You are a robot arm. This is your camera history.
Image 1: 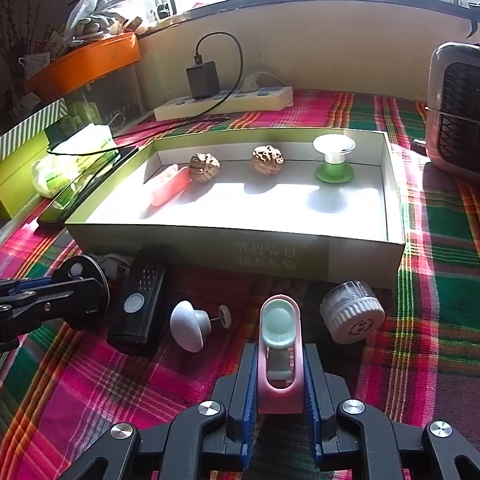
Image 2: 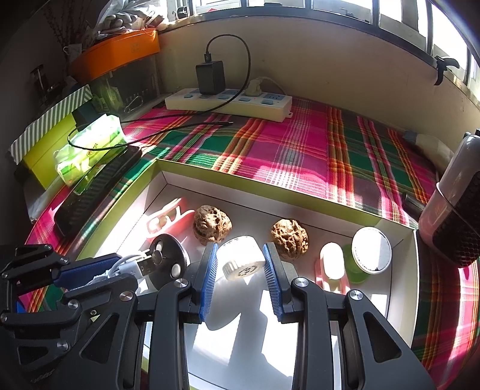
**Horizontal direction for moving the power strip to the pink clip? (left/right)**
left

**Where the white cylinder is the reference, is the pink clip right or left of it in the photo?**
left

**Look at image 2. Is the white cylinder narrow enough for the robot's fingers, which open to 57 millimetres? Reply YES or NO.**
YES

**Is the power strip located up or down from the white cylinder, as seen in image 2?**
up

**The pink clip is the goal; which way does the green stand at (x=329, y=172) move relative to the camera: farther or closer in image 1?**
closer

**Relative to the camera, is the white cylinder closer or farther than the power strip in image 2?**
closer

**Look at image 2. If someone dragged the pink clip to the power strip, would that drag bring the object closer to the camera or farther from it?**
farther

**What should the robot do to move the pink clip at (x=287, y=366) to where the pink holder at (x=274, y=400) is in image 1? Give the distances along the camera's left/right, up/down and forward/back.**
5 millimetres left, 12 millimetres down and 6 millimetres back

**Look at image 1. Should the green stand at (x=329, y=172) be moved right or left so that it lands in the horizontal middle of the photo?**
left

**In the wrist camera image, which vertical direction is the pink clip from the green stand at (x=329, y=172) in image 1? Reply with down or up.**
down

